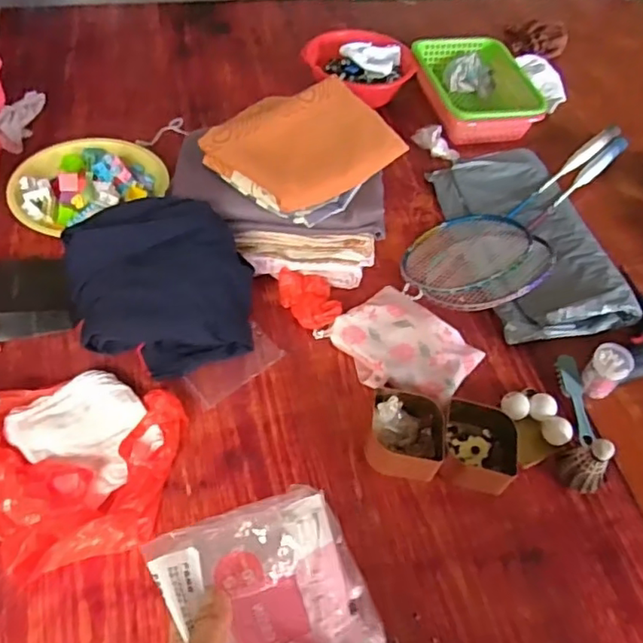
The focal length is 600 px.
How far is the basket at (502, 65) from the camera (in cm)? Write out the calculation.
Endpoints: (411, 45), (545, 111)
Real span: about 32.5 cm
Span in the image = sqrt((545 - 411)^2 + (111 - 45)^2) = 149 px
Distance = focal length * real span / span in the image = 600 * 32.5 / 149 = 130.9 cm
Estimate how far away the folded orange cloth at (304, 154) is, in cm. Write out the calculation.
Endpoints: (199, 141), (408, 149)
Real span: about 32.3 cm
Span in the image = sqrt((408 - 199)^2 + (149 - 141)^2) = 209 px
Distance = focal length * real span / span in the image = 600 * 32.3 / 209 = 92.7 cm
